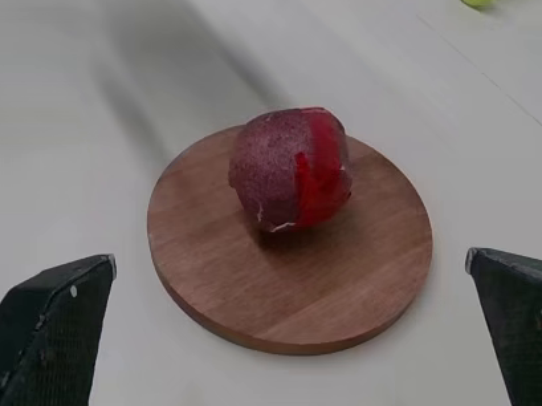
Seen from the camera, of the spot at (x=501, y=362) and the spot at (x=219, y=92) the further one is the spot at (x=219, y=92).
Seen from the camera, of the spot at (x=25, y=110) and the spot at (x=403, y=57) the further one is the spot at (x=403, y=57).
Seen from the camera, of the spot at (x=440, y=263) and the spot at (x=141, y=37) the further one is the spot at (x=141, y=37).
The spot at (x=433, y=197) has a depth from the camera of 11.6in.
The real-world distance between the spot at (x=25, y=110) and the spot at (x=403, y=57) is approximately 10.3in.
The distance of the spot at (x=501, y=362) from the spot at (x=141, y=37) is about 13.4in.
The direct distance between the spot at (x=440, y=263) and the spot at (x=433, y=197) works out to 1.8in.
